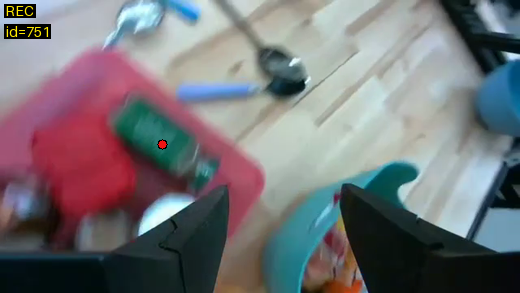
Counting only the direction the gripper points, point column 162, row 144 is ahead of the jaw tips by 13 centimetres.
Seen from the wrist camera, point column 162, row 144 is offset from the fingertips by 10 centimetres left.
